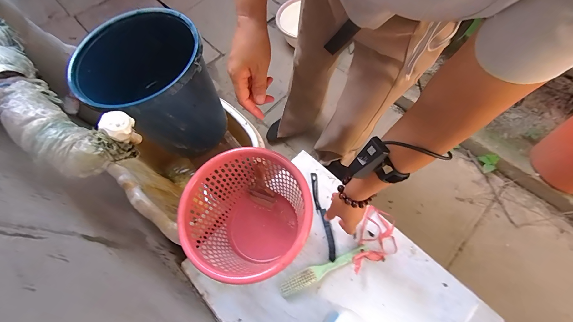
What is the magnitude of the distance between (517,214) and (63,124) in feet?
4.777

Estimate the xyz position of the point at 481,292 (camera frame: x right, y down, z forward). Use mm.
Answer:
(685, 463, 871)

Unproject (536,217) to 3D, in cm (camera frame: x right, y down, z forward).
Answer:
(99.5, 22.6, 98.6)

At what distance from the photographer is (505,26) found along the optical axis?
20.1 centimetres

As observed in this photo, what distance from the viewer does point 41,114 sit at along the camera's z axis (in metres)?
0.378

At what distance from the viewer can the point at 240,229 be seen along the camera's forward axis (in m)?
0.640

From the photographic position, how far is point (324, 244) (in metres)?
0.621

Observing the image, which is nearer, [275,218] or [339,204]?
[339,204]

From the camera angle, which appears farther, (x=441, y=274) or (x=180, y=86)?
(x=441, y=274)

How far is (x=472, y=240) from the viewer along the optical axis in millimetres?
962

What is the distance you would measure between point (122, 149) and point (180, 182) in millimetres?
554

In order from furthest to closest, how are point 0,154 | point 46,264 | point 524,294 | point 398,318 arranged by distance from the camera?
point 524,294 → point 398,318 → point 0,154 → point 46,264

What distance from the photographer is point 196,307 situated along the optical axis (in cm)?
53.8

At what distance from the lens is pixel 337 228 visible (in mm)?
624

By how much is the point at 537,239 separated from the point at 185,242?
1265 mm

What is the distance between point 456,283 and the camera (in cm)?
56.1

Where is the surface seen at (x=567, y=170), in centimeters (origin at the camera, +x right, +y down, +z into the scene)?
(103.5, 3.4, 91.1)

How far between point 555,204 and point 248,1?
4.348ft

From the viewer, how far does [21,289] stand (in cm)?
24.4

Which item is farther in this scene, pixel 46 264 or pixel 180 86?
pixel 180 86

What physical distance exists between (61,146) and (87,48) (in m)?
0.255

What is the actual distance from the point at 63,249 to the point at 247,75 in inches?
13.79

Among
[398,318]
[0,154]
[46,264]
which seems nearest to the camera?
[46,264]
